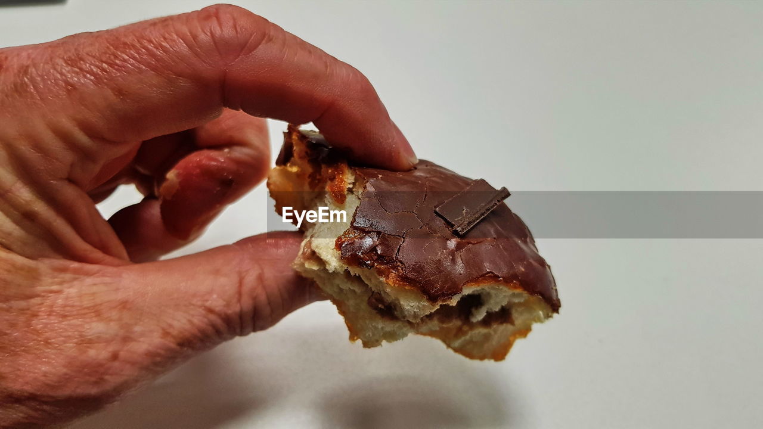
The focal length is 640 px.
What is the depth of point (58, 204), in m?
0.138
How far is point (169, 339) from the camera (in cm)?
14.7
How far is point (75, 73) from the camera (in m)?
0.134
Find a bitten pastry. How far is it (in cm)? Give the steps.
Location: (414, 249)
Edges: (270, 174), (547, 318)
Size in the image = √((547 - 270)² + (318 - 174)²) = 312 px
True size ≈ 7.4 cm
Depth = focal length · true size / size in the image = 640 · 7.4 / 312 = 15.2 cm
